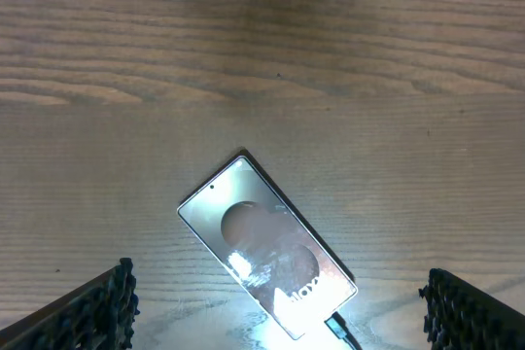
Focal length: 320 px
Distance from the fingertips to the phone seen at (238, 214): 18.3 cm.
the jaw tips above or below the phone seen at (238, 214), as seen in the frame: Below.
